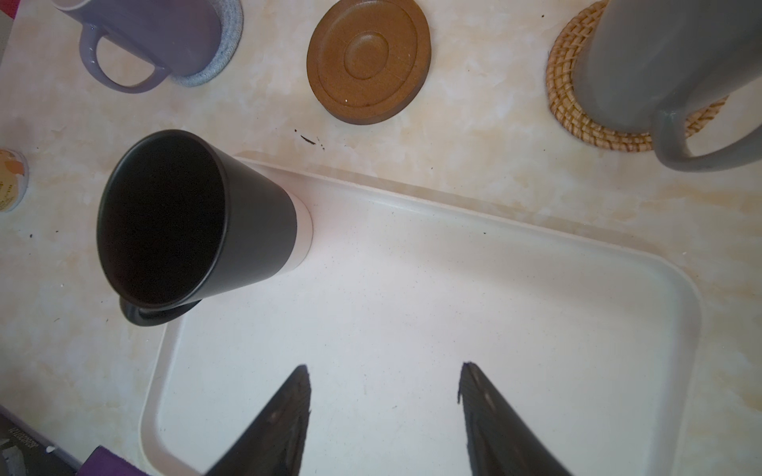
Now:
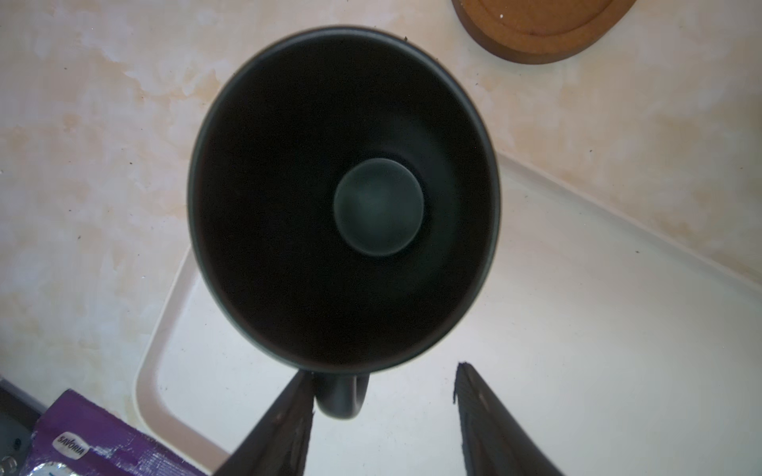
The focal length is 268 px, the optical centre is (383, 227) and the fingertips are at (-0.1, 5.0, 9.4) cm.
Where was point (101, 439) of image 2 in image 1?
out of view
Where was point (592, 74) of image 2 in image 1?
[419, 117]
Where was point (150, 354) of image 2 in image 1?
[149, 400]
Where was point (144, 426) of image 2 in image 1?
[151, 468]
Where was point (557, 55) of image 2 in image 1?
[387, 114]
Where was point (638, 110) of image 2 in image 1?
[457, 131]
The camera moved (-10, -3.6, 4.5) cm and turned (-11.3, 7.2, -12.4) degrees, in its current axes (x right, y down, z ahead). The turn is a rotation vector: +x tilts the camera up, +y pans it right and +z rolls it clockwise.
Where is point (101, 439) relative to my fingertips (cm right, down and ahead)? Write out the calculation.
In image 1: out of view, so can't triangulate
Estimated depth ≈ 20.2 cm
Right of the camera ≈ -21.3 cm
Down from the camera ≈ 15.0 cm
Offset = (right, down, depth) - fingertips = (-21.3, 15.0, 20.2) - (-0.1, 5.0, 9.4) = (-21.2, 10.0, 10.8) cm
Between the fingers? no
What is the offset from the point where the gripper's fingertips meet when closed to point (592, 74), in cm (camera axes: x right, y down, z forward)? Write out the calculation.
In image 1: (419, 117)
Lens distortion: small
Without the rotation = (419, 117) rotated by (11.3, -7.2, 12.4) degrees = (418, 60)
Disparity in x = 418 - 592 = -174 px
Pixels from centre = 418 - 383 = 35 px
Depth = (focal length * move right - pixels from centre * move ahead) / disparity = (268 * (-10) - 35 * 4.5) / (-174) = (-2680 - 157.5) / (-174) = -2837.5 / (-174) = 16.3 cm
Right of the camera ≈ 12.7 cm
Down from the camera ≈ -8.7 cm
Offset = (right, down, depth) - fingertips = (12.7, -8.7, 16.3) - (-0.1, 5.0, 9.4) = (12.8, -13.7, 6.9) cm
Between the fingers? no
